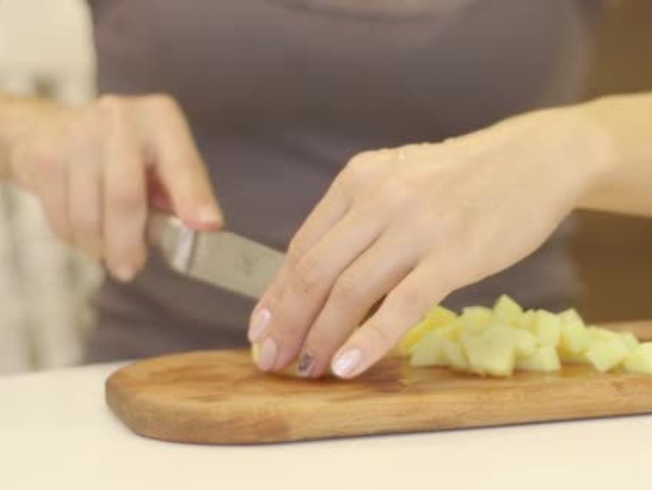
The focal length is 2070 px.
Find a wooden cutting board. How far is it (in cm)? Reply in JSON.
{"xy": [485, 400], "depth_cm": 92.6}
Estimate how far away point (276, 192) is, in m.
1.197
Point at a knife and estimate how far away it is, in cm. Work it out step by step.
Position in the image: (215, 256)
Opposite edges: (147, 231), (274, 276)
Span in pixels = sqrt((274 - 147)^2 + (276 - 231)^2) = 135 px
Physical span ≈ 6.7 cm
Distance = focal length * physical span / span in pixels = 2070 * 6.7 / 135 = 102.7 cm
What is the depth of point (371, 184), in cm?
94.7
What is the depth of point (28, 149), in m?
1.043
